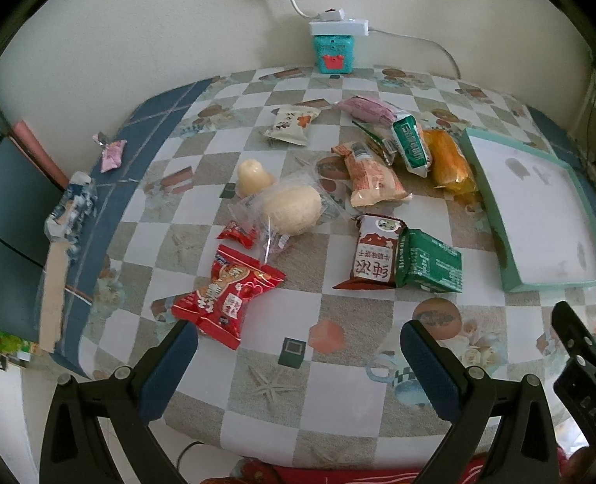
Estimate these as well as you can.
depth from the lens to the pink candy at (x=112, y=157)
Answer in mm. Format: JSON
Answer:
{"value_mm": 358}
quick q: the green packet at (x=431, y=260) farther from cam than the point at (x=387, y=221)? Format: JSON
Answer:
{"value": false}
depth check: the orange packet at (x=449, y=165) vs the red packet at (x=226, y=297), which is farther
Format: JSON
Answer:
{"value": "orange packet"}
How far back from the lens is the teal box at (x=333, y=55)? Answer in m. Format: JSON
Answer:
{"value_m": 0.368}
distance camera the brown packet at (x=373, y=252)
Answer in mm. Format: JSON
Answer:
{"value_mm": 196}
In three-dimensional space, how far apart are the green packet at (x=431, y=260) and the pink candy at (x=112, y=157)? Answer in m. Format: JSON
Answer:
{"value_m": 0.552}
